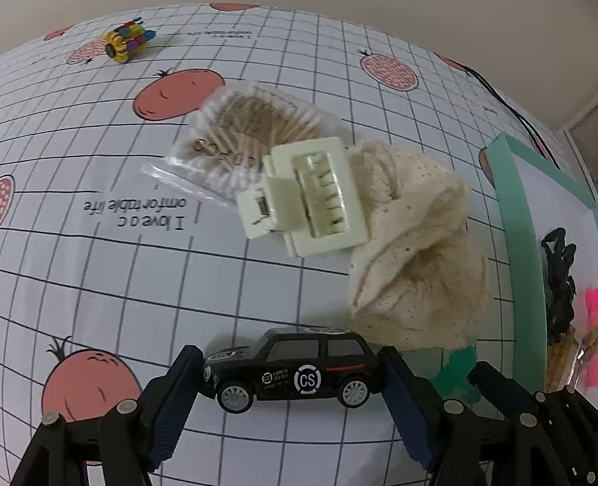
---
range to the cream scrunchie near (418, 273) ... 13.3 centimetres
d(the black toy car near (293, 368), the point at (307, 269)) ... 6.2 centimetres
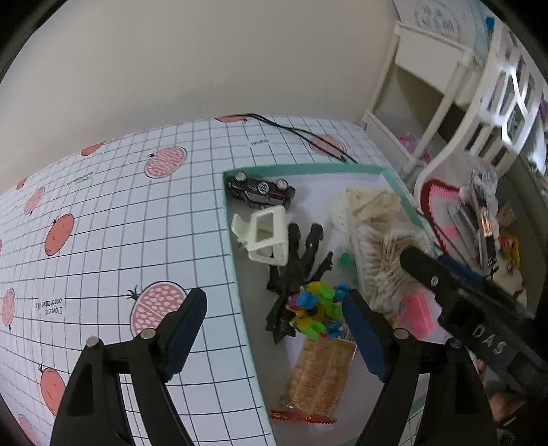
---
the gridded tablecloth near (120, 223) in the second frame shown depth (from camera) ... 20.4 centimetres
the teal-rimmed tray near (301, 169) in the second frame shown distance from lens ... 24.4 centimetres
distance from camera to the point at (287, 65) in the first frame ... 21.1 centimetres
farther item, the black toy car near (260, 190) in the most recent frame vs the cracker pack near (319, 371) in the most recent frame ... the black toy car
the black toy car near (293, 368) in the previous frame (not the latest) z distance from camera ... 9.0 centimetres
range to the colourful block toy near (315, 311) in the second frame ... 12.6 centimetres
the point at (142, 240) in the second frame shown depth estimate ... 19.7 centimetres
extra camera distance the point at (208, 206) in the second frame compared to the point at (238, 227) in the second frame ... 5.1 centimetres
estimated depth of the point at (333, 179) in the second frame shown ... 26.3 centimetres
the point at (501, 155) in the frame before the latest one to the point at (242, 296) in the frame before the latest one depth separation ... 6.0 centimetres
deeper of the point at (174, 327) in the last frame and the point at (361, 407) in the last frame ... the point at (361, 407) in the last frame
